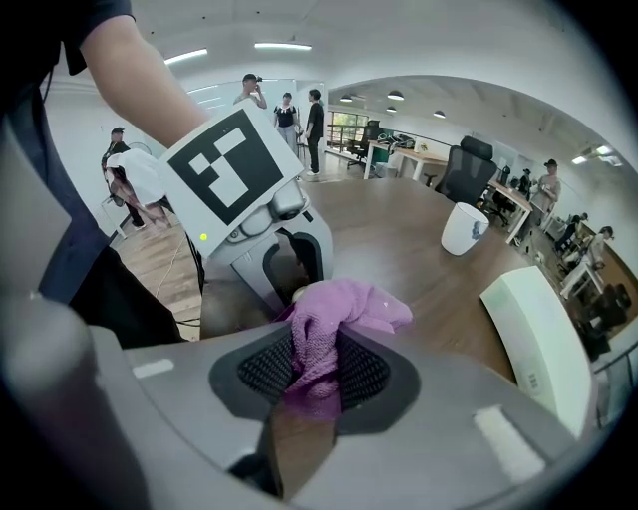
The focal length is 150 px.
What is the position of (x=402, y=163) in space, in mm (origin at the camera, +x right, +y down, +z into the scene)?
(1648, -1698, 2546)

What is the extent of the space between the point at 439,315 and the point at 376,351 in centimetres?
18.9

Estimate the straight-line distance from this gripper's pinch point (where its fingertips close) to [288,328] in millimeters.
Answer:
20

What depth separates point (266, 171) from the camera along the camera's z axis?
8.9 centimetres

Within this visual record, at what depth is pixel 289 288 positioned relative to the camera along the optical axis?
8.34 inches

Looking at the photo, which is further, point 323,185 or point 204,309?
point 323,185

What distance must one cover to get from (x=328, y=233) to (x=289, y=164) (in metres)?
0.089

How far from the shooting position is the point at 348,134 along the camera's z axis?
4160 mm

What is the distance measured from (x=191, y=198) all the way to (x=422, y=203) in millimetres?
573

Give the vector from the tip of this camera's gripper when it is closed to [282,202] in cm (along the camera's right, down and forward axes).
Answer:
(-2.0, -8.7, -0.2)

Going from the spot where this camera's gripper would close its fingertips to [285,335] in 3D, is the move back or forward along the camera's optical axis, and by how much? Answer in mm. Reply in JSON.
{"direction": "back", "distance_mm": 23}

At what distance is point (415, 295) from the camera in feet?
0.663

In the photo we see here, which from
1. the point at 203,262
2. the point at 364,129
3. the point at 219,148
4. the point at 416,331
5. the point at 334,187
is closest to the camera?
the point at 219,148

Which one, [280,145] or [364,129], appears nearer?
[280,145]

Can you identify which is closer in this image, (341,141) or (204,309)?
(204,309)

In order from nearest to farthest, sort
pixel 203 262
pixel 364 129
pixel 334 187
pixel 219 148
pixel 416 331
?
pixel 219 148 < pixel 416 331 < pixel 203 262 < pixel 334 187 < pixel 364 129

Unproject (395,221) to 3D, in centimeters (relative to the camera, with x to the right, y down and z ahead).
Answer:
(18.9, -6.9, 35.0)

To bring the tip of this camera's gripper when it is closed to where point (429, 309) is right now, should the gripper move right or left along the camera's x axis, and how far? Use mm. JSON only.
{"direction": "right", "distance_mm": 168}

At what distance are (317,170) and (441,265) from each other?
340.6 cm

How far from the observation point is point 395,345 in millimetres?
66

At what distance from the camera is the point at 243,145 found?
74 millimetres

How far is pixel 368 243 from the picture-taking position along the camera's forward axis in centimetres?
28.6

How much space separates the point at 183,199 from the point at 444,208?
2.093 ft

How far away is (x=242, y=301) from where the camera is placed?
0.626 ft

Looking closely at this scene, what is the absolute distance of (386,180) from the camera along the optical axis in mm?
588

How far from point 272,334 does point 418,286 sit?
22.9cm

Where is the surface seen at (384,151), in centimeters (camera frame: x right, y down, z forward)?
(138.9, -208.3, 275.5)
